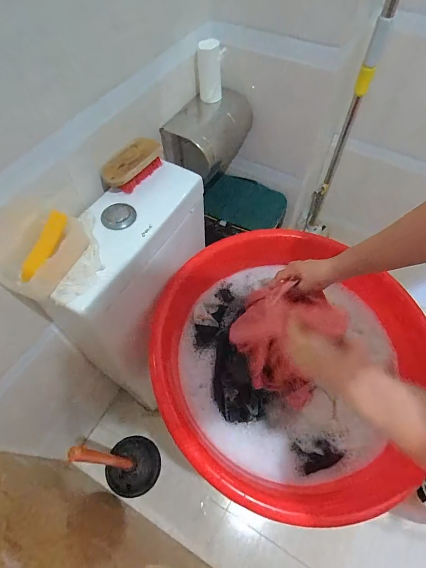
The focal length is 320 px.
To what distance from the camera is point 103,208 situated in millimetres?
558

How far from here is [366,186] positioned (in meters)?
1.391

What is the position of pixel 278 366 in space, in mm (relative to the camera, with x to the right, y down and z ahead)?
(116, 147, 577)

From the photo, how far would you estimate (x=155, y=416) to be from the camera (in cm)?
107.4

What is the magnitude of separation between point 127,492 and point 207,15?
1157mm

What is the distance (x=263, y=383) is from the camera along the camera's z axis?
0.593 meters

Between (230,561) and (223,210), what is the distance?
0.963 m

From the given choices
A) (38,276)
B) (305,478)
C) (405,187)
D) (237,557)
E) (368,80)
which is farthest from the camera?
(405,187)

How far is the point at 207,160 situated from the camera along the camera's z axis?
2.341 feet

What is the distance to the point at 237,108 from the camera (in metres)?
0.736

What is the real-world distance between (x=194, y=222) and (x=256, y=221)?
36.4cm

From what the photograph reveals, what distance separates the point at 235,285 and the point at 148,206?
0.919 ft

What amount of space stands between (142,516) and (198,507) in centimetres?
15.9

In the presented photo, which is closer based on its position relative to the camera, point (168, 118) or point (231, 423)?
point (231, 423)

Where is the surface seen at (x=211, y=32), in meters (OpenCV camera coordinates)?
(-0.003, -0.481, 0.620)

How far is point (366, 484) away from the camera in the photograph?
0.500m

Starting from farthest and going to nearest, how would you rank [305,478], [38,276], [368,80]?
[368,80], [305,478], [38,276]

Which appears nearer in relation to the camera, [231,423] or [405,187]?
[231,423]

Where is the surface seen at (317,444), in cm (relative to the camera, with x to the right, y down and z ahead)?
(18.6, 28.4, 57.6)

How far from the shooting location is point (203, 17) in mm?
584

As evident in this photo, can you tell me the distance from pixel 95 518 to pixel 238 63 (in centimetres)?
100.7

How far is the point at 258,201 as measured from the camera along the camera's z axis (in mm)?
943
